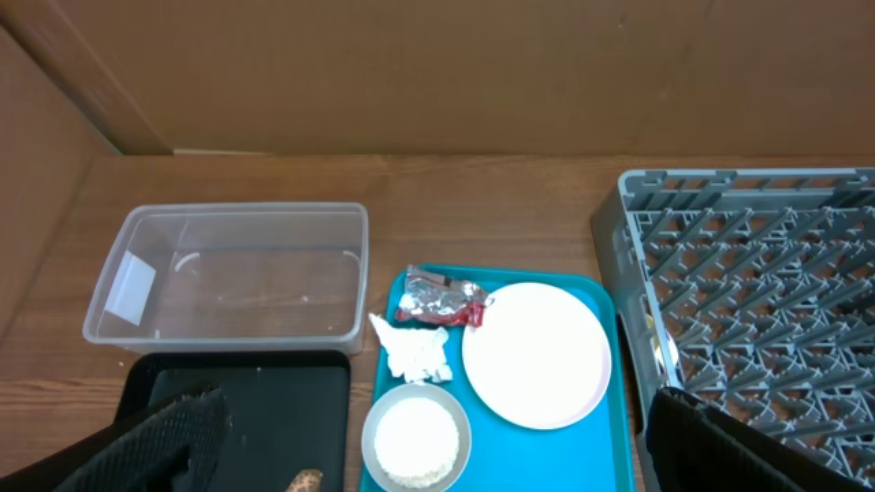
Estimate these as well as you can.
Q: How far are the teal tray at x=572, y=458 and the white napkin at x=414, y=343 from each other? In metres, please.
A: 0.228 m.
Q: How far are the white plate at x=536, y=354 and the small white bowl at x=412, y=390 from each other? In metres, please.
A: 0.166 m.
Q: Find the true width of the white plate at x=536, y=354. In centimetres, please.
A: 17.3 cm.
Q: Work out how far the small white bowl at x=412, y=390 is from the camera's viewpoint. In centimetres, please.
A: 52.9 cm.
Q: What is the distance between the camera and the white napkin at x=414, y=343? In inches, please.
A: 22.0 in.
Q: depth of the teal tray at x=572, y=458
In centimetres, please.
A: 51.5 cm.
